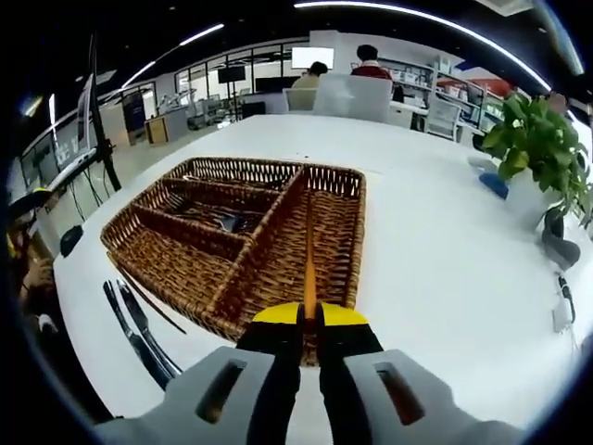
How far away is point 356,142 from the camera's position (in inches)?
22.19

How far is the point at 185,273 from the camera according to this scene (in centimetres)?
18.7

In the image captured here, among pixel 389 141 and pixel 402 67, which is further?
pixel 402 67

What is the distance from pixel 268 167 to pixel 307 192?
77 mm

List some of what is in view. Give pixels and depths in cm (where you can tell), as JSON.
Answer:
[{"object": "orange-brown stick", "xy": [309, 250]}, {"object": "white table", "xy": [435, 269], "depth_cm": 19.8}]

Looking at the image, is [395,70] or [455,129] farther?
[395,70]

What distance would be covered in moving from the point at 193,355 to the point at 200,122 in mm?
5624

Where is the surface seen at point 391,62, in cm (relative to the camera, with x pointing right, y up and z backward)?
(197.9, 359.9, -321.1)

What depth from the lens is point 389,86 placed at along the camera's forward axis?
0.802m

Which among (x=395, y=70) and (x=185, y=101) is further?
(x=185, y=101)

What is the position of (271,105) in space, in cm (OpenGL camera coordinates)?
(-77.6, 245.4, -379.5)

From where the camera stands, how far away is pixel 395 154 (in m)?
0.496

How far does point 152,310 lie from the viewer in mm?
148

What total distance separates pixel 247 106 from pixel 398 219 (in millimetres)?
4663

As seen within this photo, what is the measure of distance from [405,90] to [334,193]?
4.820 m

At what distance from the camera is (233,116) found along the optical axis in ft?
14.102

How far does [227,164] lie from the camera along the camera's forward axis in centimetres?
33.1

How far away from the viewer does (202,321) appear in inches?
4.46
